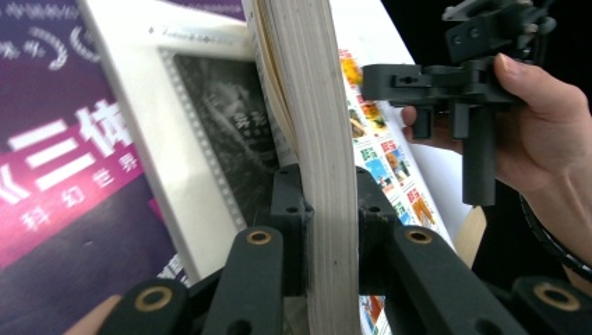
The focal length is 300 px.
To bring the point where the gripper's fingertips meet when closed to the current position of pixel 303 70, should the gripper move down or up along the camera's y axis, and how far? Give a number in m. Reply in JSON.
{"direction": "up", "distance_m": 0.032}

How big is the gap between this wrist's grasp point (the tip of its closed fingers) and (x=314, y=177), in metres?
0.03

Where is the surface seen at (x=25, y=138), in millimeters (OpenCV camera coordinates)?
(-73, -8, 81)

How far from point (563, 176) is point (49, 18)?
33.5cm

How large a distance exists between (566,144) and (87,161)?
0.29 m

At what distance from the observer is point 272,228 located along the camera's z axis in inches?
3.02

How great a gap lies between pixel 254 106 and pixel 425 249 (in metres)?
0.11

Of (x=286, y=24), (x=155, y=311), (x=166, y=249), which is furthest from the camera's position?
(x=166, y=249)

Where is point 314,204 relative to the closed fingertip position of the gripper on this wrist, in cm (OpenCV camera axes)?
(-0.5, 0.2, -3.3)

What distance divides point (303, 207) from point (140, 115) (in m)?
0.07

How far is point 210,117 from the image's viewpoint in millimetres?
131

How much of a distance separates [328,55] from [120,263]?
0.262ft

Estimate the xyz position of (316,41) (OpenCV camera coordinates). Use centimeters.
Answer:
(0.5, -3.1, 7.4)

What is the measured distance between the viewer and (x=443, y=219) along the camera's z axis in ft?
0.96

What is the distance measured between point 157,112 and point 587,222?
0.34 m

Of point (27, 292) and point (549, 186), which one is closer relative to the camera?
point (27, 292)

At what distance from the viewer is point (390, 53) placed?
0.41 metres

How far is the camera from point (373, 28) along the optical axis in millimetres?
408

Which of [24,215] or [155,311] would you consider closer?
[155,311]

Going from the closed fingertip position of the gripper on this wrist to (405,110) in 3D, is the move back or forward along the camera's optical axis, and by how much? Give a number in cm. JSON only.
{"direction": "forward", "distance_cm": 14.2}

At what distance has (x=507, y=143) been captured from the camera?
250mm

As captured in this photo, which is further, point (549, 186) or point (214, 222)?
point (549, 186)

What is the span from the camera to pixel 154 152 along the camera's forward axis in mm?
106

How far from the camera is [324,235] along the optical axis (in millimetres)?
80

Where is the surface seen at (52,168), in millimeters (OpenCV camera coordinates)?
(-67, 0, 83)

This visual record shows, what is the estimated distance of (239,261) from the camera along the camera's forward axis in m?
0.06

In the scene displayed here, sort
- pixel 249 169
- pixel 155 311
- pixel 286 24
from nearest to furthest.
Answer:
pixel 155 311 → pixel 286 24 → pixel 249 169
